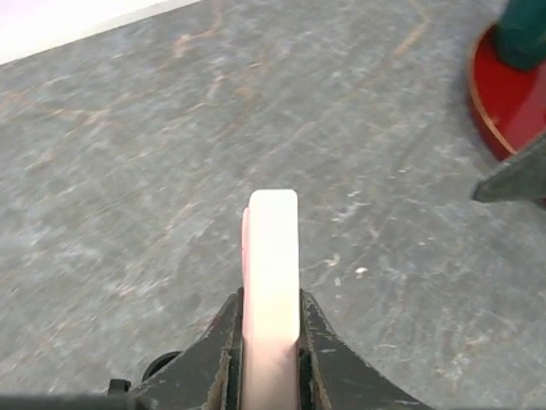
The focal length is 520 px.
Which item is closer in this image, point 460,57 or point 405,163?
point 405,163

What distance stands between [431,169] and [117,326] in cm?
31.5

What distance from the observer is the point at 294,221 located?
124 millimetres

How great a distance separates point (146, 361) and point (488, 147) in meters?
0.381

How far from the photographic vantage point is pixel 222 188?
1.483ft

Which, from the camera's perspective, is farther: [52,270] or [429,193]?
[429,193]

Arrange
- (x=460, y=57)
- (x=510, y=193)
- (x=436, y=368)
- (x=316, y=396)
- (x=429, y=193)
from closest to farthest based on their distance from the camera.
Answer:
(x=316, y=396) < (x=510, y=193) < (x=436, y=368) < (x=429, y=193) < (x=460, y=57)

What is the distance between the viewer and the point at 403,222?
45.7 centimetres

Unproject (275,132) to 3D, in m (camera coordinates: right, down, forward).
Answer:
(0.003, -0.067, 0.495)

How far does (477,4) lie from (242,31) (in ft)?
1.000

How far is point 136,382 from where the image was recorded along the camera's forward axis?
35.3cm

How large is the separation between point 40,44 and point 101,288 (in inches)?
10.74

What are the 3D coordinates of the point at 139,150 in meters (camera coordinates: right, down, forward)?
(-0.118, -0.048, 0.463)

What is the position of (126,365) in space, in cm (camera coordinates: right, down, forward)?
(-10.3, 11.3, 35.9)

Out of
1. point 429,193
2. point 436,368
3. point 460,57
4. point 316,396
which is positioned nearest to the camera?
point 316,396

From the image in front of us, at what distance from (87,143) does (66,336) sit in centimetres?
17.6

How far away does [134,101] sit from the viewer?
0.493 m

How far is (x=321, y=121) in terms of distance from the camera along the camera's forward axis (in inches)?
20.11

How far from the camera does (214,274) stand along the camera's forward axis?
406 millimetres

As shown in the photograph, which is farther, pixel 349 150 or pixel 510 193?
pixel 349 150

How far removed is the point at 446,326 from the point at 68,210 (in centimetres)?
31.8

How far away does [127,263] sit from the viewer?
40.2 centimetres

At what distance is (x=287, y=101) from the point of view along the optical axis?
518mm
